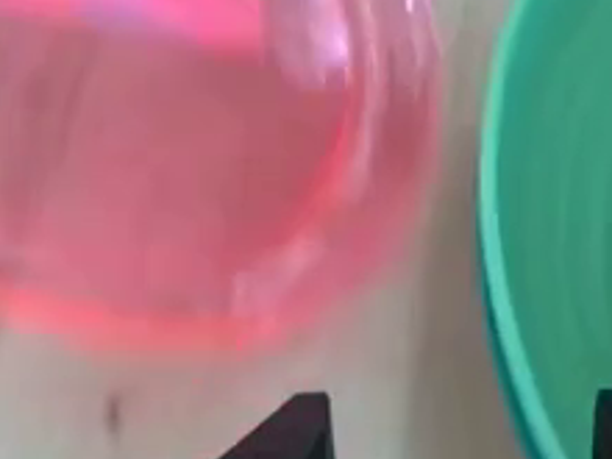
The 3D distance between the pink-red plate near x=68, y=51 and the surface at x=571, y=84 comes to 13.2 cm.
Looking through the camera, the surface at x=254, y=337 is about 20.9 cm away.
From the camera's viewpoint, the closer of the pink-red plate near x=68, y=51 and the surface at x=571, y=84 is the surface at x=571, y=84.
